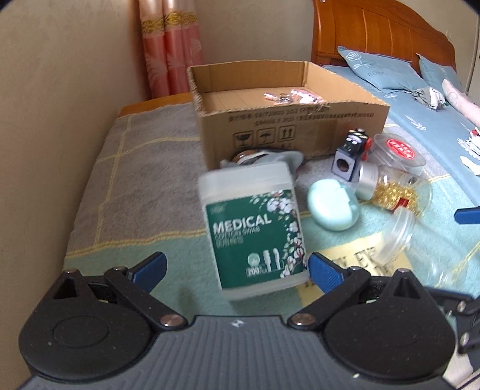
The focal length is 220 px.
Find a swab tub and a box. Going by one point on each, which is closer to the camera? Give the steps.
Swab tub: pixel (255, 228), depth: about 13.5 cm
Box: pixel (288, 120), depth: about 21.3 cm
Comparison: 13.5 < 21.3
Closer to the camera: swab tub
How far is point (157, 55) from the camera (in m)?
0.551
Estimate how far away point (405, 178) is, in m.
0.189
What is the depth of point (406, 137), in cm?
32.1
